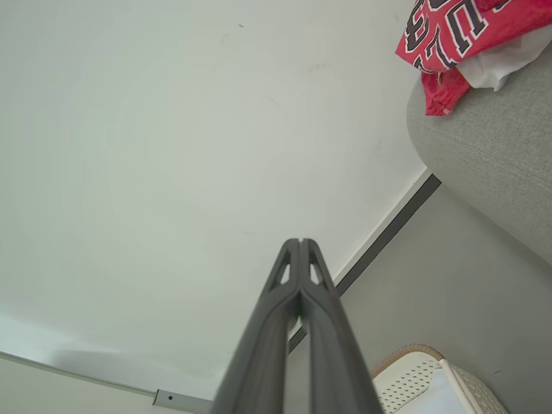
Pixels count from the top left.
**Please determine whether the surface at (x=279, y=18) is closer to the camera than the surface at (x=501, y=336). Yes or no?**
no

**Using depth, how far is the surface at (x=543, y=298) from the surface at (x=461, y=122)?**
Looks like 13.7 inches.

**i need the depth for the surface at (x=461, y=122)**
About 10.8 inches from the camera.

